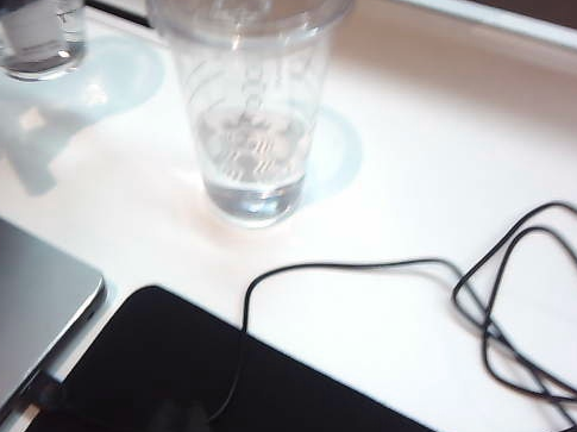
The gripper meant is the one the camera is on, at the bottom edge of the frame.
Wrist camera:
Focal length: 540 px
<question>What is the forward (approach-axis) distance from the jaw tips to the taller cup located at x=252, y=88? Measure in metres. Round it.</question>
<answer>In the gripper's forward direction, the gap from the tips to the taller cup located at x=252, y=88 measures 0.18 metres.</answer>
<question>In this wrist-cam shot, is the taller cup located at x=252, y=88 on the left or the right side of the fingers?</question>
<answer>To reach the taller cup located at x=252, y=88, the hand has to go right.</answer>
